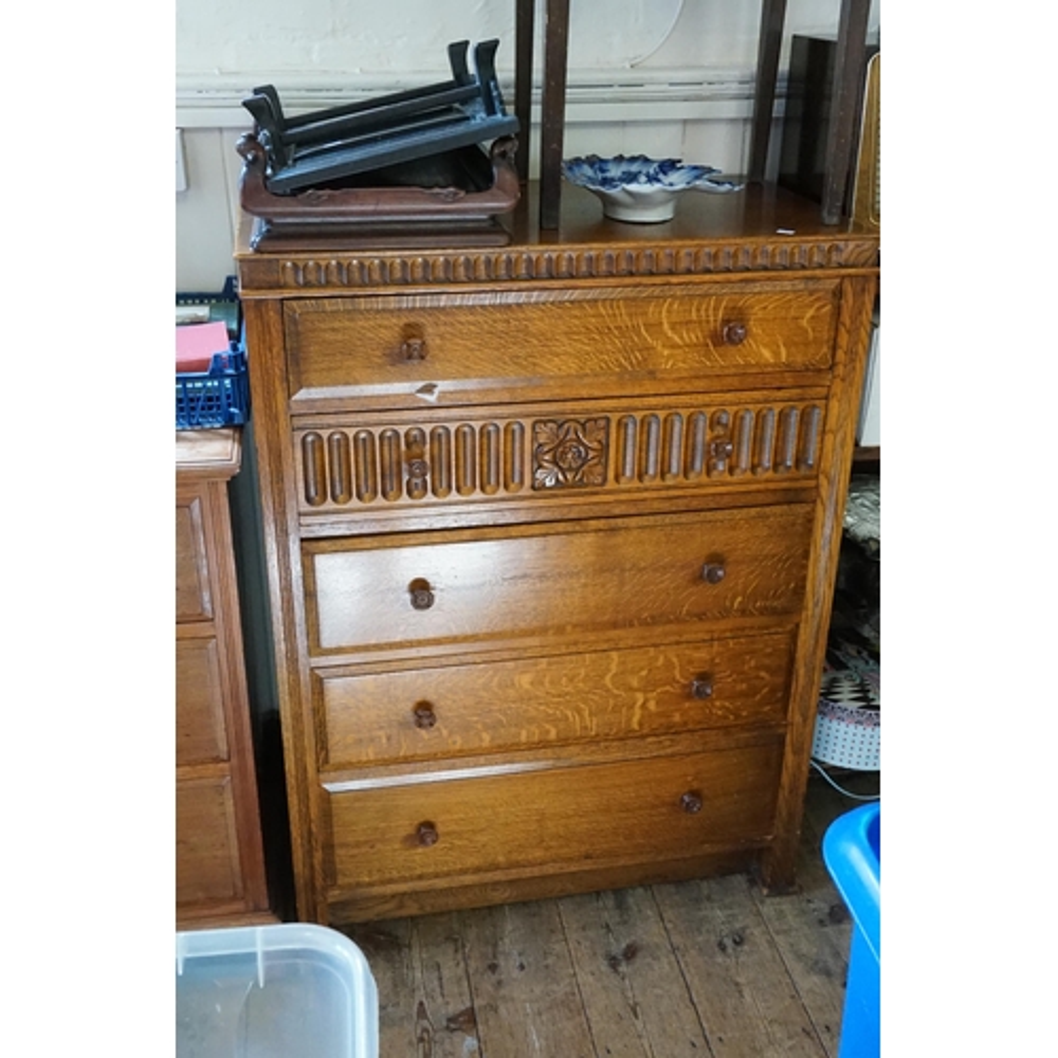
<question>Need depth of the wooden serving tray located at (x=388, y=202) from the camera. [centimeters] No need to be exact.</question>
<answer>Around 239 cm.</answer>
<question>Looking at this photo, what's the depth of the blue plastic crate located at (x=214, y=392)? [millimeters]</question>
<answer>Around 2544 mm.</answer>
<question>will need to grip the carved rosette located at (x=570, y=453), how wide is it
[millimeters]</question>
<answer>Around 106 mm.</answer>
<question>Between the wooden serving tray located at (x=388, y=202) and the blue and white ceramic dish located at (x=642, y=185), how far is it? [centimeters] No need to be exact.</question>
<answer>Around 39 cm.</answer>
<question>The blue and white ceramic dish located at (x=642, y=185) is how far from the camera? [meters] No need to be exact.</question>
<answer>Around 2.54 m.</answer>
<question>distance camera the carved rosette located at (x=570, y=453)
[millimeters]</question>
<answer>Around 2577 mm.</answer>
